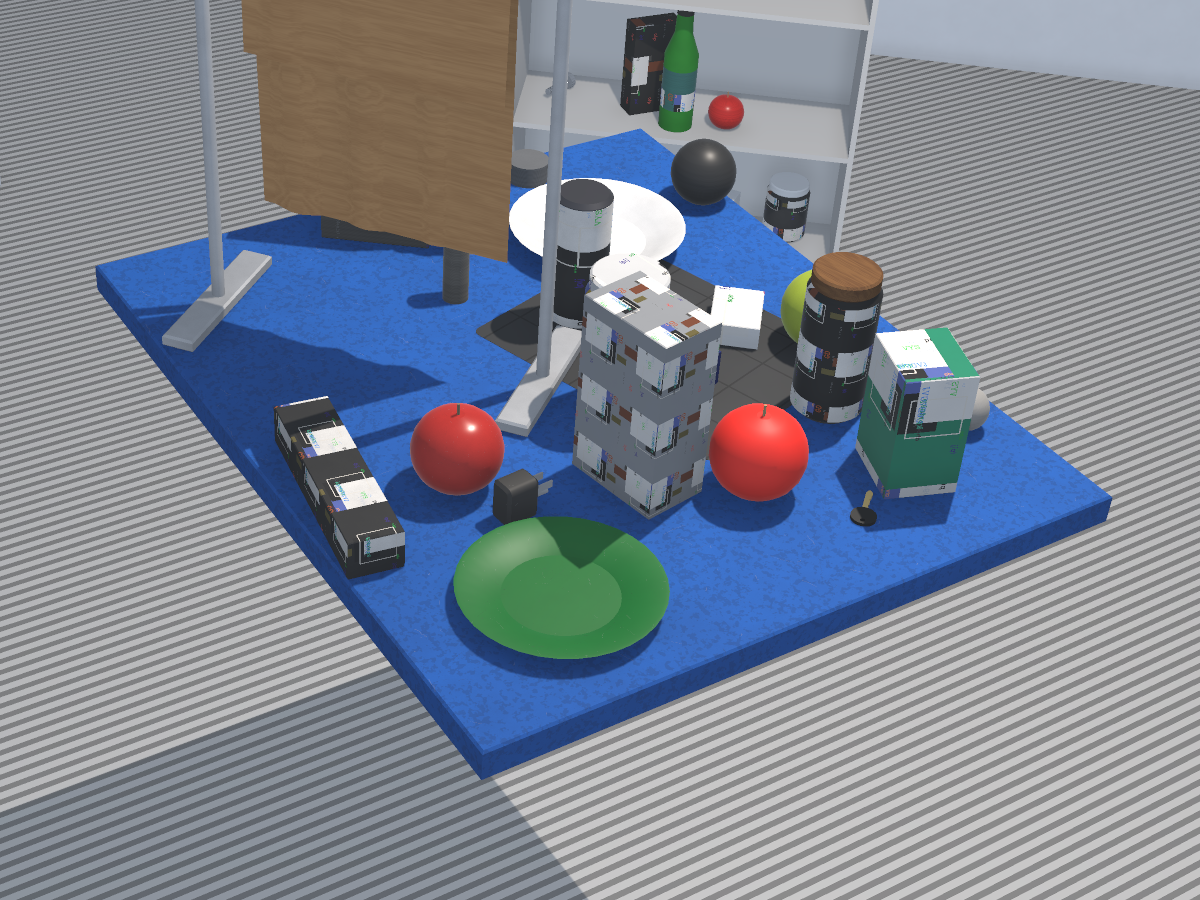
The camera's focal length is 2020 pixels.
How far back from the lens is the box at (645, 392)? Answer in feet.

roughly 5.2 feet

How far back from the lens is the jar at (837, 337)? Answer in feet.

roughly 5.6 feet

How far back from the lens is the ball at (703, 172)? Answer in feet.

roughly 6.6 feet

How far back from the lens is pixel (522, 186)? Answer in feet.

roughly 6.8 feet

